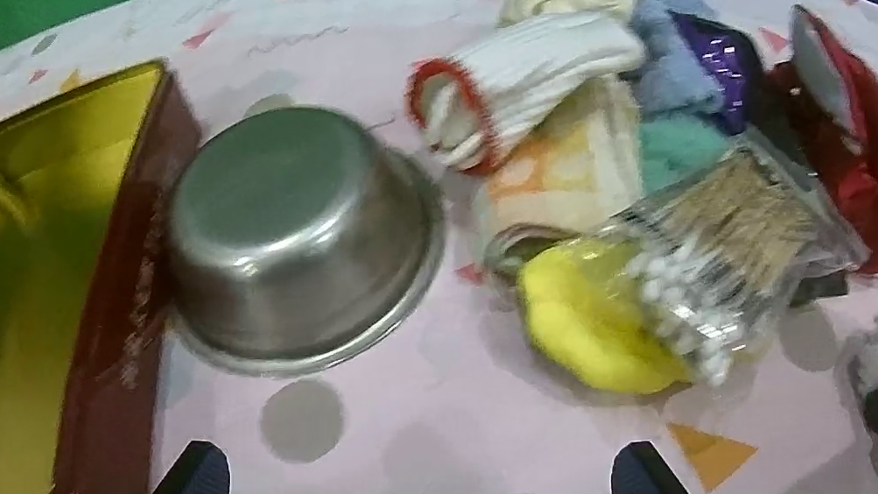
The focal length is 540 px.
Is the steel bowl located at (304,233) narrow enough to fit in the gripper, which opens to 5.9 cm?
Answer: No
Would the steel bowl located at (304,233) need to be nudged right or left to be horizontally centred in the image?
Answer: right
